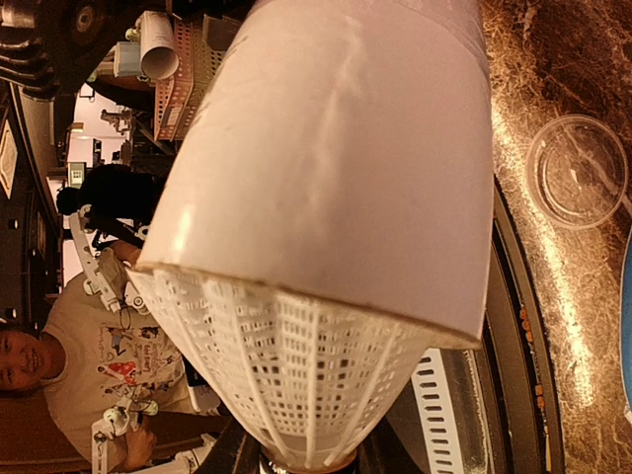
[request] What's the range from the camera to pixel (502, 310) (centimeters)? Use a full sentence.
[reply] Looking through the camera, pixel (502, 310) is about 20.3 cm away.
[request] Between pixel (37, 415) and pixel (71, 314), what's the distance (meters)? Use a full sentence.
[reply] A straight line from pixel (37, 415) to pixel (71, 314) would be 0.319 m long.
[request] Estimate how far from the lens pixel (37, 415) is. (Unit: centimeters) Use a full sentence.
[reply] Relative to the camera, pixel (37, 415) sits at a depth of 63.3 cm.
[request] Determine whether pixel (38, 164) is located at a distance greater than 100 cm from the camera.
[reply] Yes
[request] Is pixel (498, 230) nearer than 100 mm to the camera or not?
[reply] No
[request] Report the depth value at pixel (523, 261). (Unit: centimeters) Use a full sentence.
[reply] Relative to the camera, pixel (523, 261) sits at a depth of 18.9 cm.
